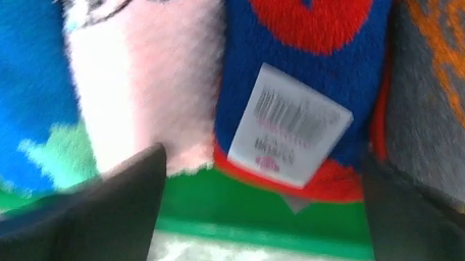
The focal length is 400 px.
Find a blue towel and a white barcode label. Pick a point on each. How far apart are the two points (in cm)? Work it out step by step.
Blue towel: at (16, 111), depth ≈ 13.2 cm
White barcode label: at (291, 127), depth ≈ 13.3 cm
Offset across the image ≈ 9.2 cm
Depth offset = 13.3 − 13.2 = 0.1 cm
Distance = √(offset across the image² + depth offset²) = √(9.2² + 0.1²) = 9.2 cm
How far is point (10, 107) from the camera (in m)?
0.13
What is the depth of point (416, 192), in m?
0.10
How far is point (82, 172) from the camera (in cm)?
14.9
